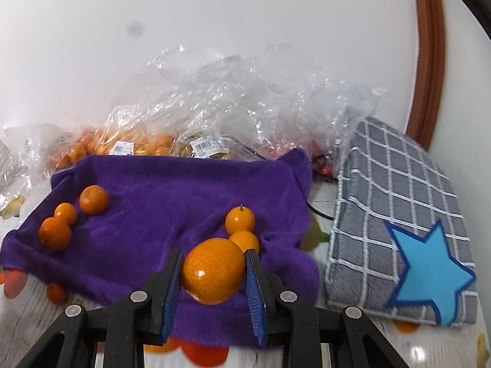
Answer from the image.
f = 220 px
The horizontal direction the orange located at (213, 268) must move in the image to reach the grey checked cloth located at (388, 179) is right.
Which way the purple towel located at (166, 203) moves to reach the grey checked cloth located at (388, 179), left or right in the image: right.
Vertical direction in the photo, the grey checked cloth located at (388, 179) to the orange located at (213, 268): down.
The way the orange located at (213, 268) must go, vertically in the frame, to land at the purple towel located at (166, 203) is up.
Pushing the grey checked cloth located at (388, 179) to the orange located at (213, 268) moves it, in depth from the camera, closer
